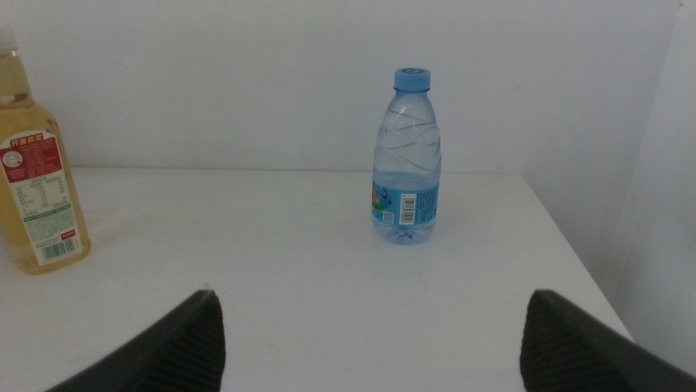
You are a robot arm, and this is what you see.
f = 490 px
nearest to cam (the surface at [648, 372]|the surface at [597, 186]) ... the surface at [648, 372]
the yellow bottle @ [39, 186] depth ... 411 millimeters
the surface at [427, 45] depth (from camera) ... 568 millimeters
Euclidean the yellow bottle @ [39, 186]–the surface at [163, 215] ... 143 millimeters
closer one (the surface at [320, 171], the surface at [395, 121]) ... the surface at [395, 121]
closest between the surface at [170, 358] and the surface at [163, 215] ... the surface at [170, 358]
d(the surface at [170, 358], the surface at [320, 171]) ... 565 millimeters
